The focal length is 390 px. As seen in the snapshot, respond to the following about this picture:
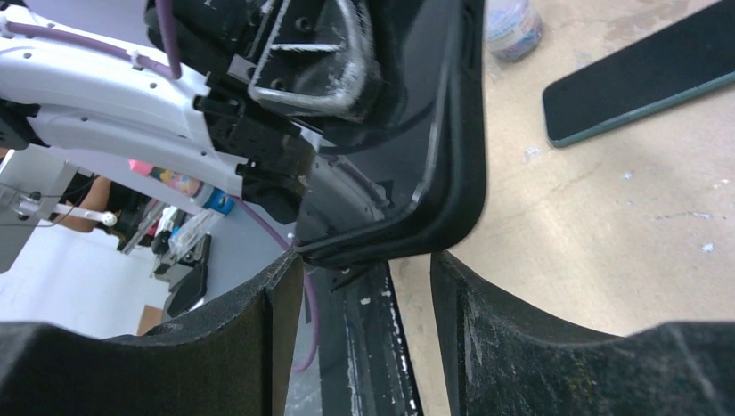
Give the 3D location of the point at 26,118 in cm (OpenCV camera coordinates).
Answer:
(-30.5, -8.0, 34.6)

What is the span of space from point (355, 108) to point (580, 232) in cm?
23.9

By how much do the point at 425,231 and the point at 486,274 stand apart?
0.261m

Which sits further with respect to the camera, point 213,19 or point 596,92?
point 596,92

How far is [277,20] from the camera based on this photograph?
0.173 m

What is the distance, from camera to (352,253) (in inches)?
4.22

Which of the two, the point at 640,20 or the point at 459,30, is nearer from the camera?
the point at 459,30

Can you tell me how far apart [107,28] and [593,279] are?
2.284 ft

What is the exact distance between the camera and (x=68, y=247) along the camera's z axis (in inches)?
102.96

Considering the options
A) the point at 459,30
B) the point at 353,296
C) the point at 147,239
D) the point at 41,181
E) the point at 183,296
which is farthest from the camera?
the point at 147,239

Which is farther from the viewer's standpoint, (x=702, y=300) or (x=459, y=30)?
(x=702, y=300)

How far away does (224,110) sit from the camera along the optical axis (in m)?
0.299

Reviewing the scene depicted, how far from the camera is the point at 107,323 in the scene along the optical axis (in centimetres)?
254.5

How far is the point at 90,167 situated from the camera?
85.8cm

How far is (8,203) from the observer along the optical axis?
0.989 meters

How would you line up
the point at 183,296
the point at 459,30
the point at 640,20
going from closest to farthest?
the point at 459,30
the point at 640,20
the point at 183,296

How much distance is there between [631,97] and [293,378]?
42.3cm

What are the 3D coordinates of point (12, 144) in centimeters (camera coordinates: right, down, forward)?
(-33.6, -6.0, 36.6)

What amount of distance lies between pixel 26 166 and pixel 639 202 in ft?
4.149

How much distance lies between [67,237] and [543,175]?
3.209 meters

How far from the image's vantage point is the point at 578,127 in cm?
31.4

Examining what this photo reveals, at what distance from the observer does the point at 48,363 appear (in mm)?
35

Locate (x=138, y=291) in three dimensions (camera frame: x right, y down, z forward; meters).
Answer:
(-1.666, 0.610, 2.794)
